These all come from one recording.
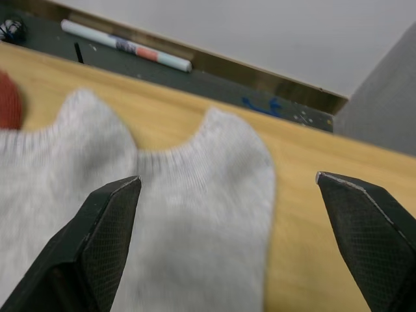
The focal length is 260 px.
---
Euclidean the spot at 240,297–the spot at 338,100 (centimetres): 100.5
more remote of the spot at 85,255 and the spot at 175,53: spot at 175,53
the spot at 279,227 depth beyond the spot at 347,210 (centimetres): 5.1
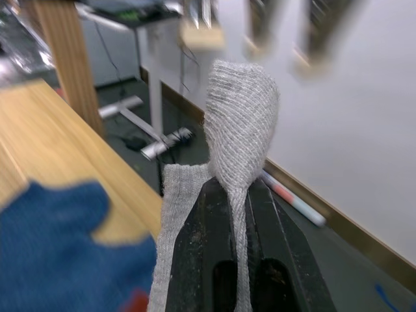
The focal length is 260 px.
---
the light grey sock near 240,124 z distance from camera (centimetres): 8.3
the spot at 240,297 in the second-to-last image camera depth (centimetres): 11.4
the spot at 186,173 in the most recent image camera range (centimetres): 11.1
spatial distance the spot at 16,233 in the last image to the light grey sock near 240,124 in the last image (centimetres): 25.6
